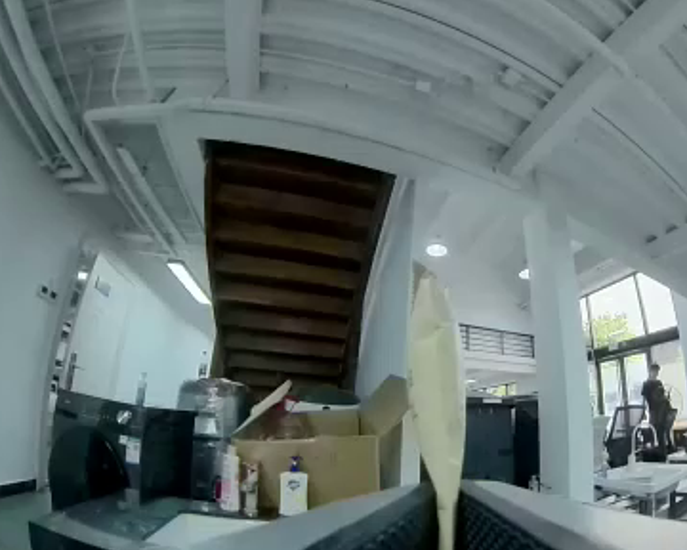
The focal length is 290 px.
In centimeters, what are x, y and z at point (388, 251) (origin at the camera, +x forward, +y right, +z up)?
(225.8, 33.8, 19.0)

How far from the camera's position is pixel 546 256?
1526 mm

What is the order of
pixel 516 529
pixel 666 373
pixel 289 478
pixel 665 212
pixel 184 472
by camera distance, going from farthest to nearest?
pixel 666 373 → pixel 665 212 → pixel 184 472 → pixel 289 478 → pixel 516 529

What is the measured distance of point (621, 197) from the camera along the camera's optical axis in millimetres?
1660

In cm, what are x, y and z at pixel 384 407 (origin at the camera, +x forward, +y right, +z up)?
(116.0, 15.8, -57.3)

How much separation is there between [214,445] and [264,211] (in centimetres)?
160.4

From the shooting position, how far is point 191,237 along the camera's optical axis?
9.815 feet

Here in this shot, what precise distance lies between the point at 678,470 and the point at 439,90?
274.5 cm

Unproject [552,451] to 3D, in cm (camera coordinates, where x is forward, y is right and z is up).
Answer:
(105.8, 107.9, -92.4)

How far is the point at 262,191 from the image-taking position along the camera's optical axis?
2.187 metres

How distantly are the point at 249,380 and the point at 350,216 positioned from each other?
6.360 ft

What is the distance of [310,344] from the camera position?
284.8 cm

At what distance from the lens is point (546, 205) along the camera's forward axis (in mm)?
1675

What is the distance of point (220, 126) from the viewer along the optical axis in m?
1.702

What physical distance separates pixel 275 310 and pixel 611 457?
337.3 cm

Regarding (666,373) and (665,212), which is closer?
(665,212)

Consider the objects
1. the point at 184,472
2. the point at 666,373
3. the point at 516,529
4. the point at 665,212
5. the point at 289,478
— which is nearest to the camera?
the point at 516,529

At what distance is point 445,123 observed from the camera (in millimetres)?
1709

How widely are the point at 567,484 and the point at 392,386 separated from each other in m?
1.066

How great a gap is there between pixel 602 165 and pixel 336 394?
2.500m

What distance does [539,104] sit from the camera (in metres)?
1.381

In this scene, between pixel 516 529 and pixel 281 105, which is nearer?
pixel 516 529

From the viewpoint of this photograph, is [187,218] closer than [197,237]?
Yes
